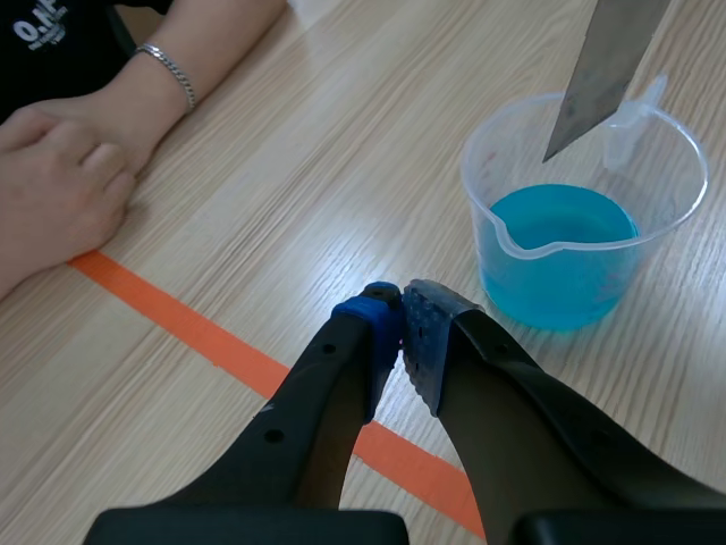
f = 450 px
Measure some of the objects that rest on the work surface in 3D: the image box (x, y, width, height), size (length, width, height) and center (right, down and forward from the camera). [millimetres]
clear plastic measuring cup: [462, 76, 246, 253], [205, 90, 86], [139, -55, 230] mm

